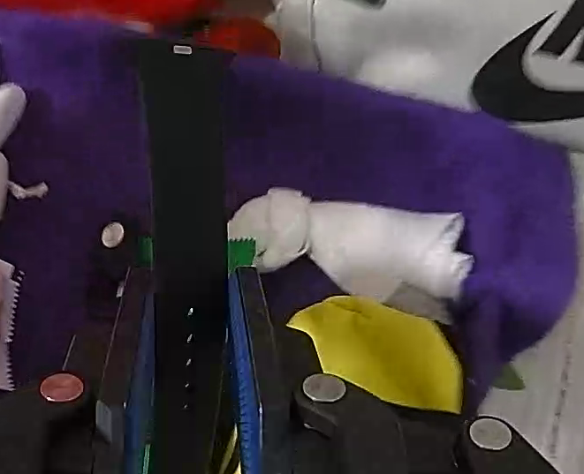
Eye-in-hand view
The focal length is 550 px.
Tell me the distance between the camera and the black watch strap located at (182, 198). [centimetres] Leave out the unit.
11.5
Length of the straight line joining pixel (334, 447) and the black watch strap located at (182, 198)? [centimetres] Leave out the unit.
6.3
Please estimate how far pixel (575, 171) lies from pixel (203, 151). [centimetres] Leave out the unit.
18.2
